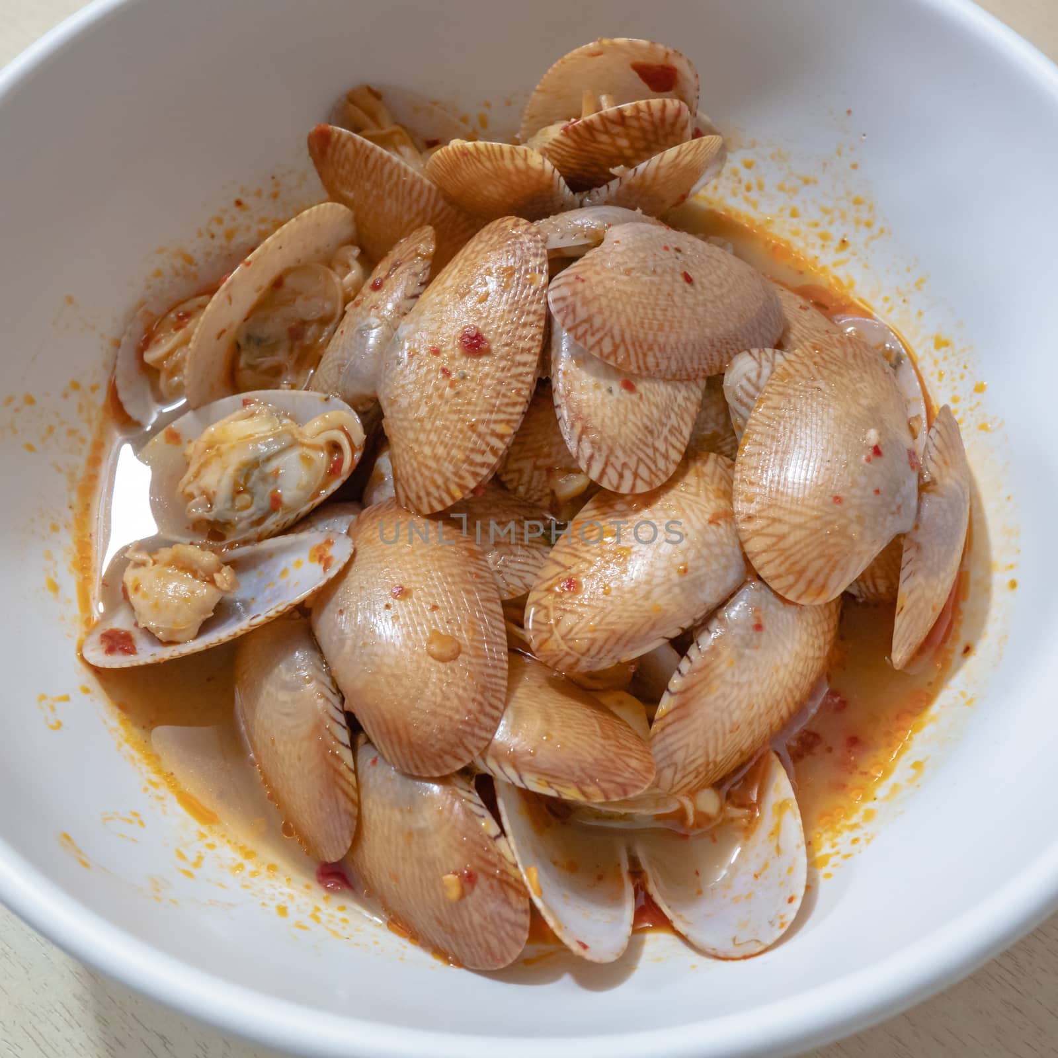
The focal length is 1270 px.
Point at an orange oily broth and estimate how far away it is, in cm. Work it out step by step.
Position in the image: (817, 754)
Edges: (100, 672), (957, 640)
Apparent size = √((957 - 100)² + (672 - 640)²) = 858 px
Actual size ≈ 13.9 cm
Distance = focal length × actual size / apparent size = 1270 × 13.9 / 858 = 20.6 cm
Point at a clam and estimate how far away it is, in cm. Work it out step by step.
Position in the image: (465, 367)
Edges: (415, 509), (516, 219)
Apparent size = √((516 - 415)² + (509 - 219)²) = 307 px
Actual size ≈ 4.6 cm
Distance = focal length × actual size / apparent size = 1270 × 4.6 / 307 = 19.0 cm
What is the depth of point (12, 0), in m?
0.238
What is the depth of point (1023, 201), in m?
0.204
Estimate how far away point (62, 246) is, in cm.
20.5
